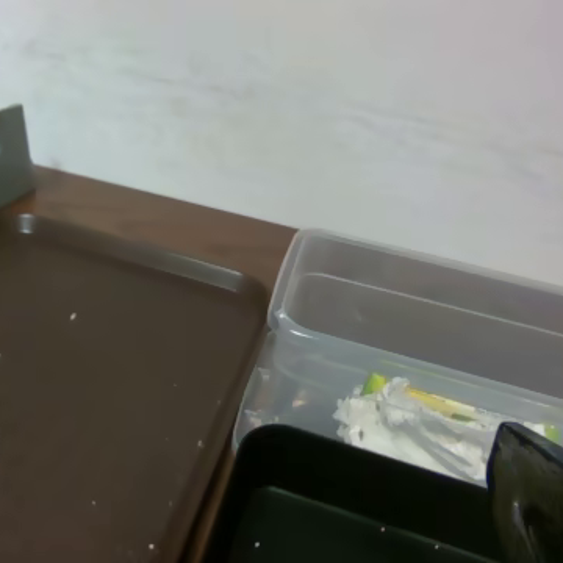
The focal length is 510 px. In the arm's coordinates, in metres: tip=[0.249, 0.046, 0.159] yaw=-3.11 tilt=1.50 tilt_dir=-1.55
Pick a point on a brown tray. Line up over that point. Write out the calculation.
Brown tray: at (119, 322)
Where the gripper would land: below the image
Offset right in the image ≈ -0.073 m
Offset up in the image ≈ 0.266 m
Image right, in the arm's axes = (cos(yaw), sin(yaw)) = (cos(-3.11), sin(-3.11)) = (-1.000, -0.032)
Image up, in the arm's axes = (-sin(yaw), cos(yaw)) = (0.032, -1.000)
Move = offset right · image right + offset up · image up = -0.073 · (-1.000, -0.032) + 0.266 · (0.032, -1.000) = (0.082, -0.264) m
Target = tip + move = (0.249, 0.046) + (0.082, -0.264) = (0.331, -0.218) m
Length of the move = √(0.082² + (-0.264)²) = 0.276 m
Lined up already (within 0.02 m)? 0.276 ≥ 0.02, so no
